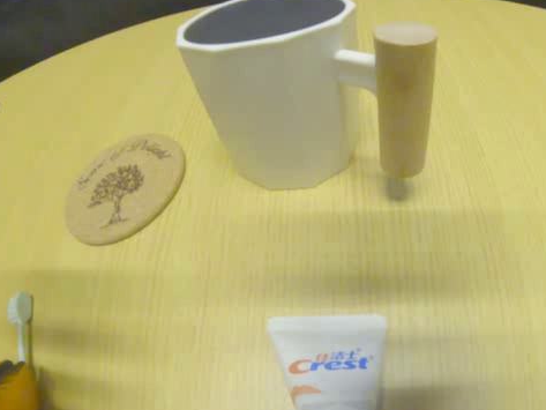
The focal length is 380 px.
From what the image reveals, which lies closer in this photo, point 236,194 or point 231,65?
point 231,65

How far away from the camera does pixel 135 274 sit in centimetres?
19.8

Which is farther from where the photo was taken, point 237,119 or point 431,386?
point 237,119

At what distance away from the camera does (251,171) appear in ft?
0.683

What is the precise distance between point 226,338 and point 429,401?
0.100 m

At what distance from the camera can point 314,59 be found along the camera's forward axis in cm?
14.4

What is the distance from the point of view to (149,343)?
17.1 cm

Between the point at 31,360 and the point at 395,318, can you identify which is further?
the point at 31,360

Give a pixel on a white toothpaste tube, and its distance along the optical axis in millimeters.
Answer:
(330,385), 117 millimeters

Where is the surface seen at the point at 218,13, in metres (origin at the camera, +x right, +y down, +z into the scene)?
(-0.034, -0.118, 0.173)

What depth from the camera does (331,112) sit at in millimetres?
173

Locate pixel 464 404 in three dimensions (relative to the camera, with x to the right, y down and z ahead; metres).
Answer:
(0.081, 0.095, 0.121)

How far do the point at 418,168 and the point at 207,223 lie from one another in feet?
0.386

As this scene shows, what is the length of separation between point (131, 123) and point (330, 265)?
219mm

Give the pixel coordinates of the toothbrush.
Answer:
(22, 311)

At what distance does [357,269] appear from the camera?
172mm

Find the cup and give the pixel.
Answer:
(277,90)

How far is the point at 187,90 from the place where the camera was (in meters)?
0.300

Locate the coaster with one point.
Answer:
(125, 187)

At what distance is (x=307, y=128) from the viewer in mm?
176

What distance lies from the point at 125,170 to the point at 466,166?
22.3 centimetres
